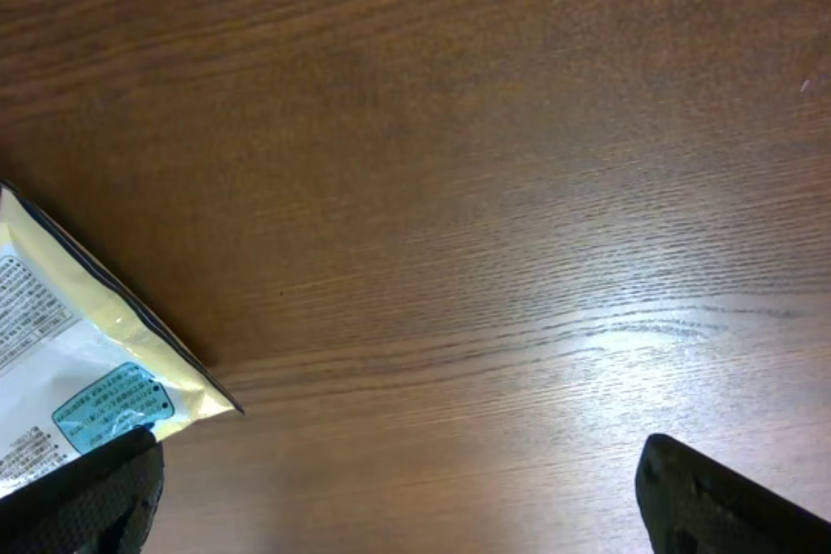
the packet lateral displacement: Left: 0.160 m
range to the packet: 0.228 m
